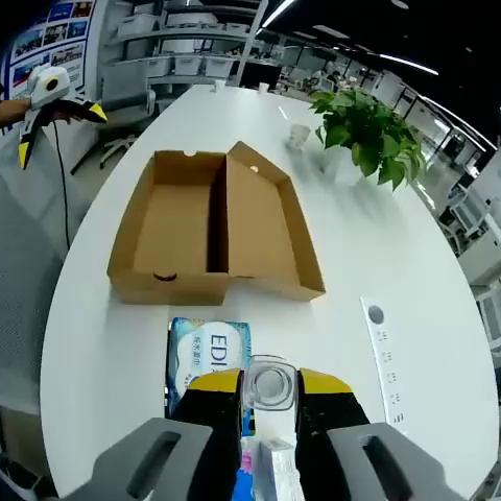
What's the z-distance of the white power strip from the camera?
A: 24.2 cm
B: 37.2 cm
B

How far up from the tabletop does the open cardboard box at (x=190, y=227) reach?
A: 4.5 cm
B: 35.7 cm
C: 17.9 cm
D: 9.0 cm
D

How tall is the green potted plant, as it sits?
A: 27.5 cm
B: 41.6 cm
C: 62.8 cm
A

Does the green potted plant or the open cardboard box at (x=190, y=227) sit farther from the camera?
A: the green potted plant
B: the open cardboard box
A

